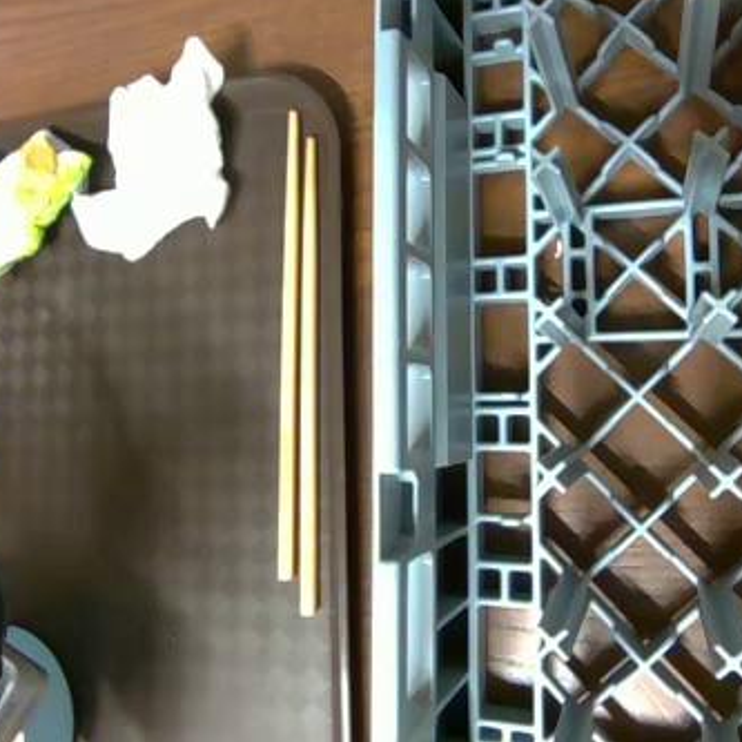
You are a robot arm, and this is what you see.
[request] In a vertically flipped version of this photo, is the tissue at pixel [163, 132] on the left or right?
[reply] left
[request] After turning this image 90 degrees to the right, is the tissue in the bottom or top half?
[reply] top
